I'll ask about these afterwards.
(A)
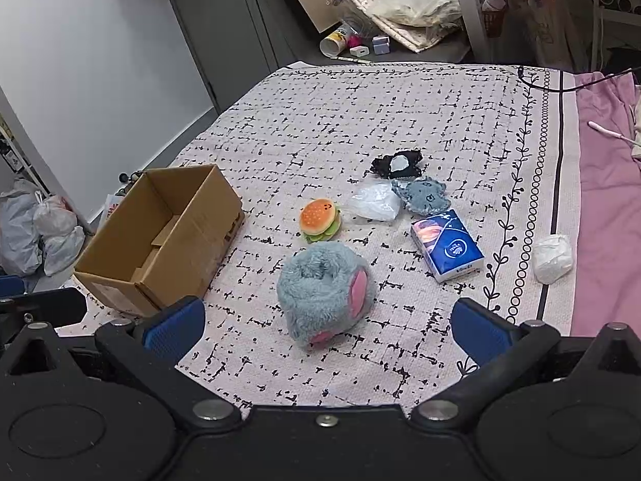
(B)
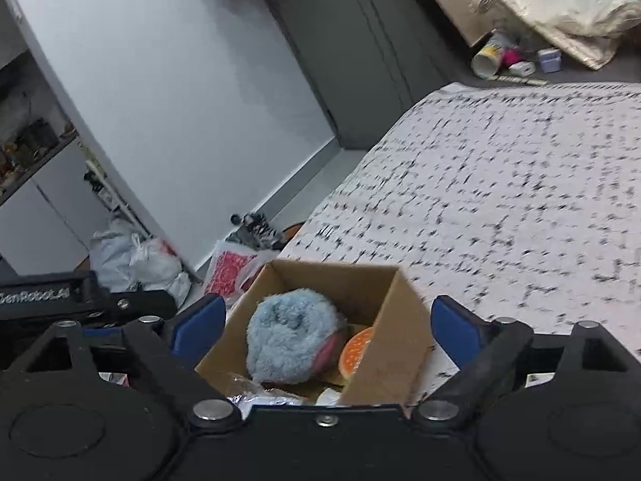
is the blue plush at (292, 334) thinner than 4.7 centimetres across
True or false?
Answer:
False
